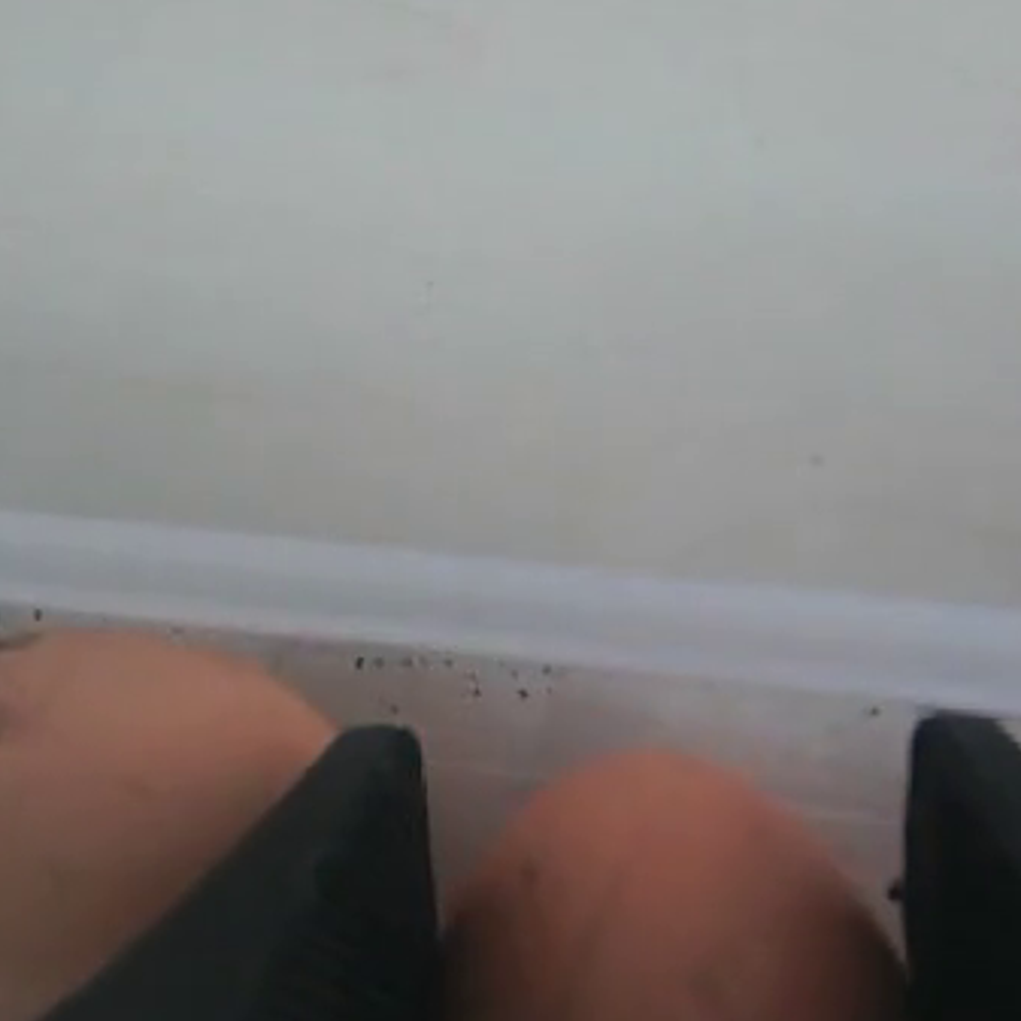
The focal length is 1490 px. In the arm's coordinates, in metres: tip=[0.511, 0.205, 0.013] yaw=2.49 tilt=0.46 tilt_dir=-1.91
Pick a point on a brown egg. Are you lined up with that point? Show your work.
Brown egg: pixel (16, 801)
Going straight down, the gripper lands at: (708, 763)
Gap right in the picture: about -0.053 m
Gap up in the picture: about 0.001 m
Picture right, in the arm's axes = (cos(yaw), sin(yaw)) = (cos(2.49), sin(2.49)) = (-0.795, 0.606)
Picture up, in the arm's axes = (-sin(yaw), cos(yaw)) = (-0.606, -0.795)
Move = gap right * picture right + gap up * picture up = -0.053 * (-0.795, 0.606) + 0.001 * (-0.606, -0.795) = (0.042, -0.033) m
Target = tip + move = (0.511, 0.205) + (0.042, -0.033) = (0.553, 0.172) m
Length of the move = sqrt(0.042^2 + (-0.033)^2) = 0.053 m
Lined up (within 0.02 m)? 0.053 >= 0.02, so no
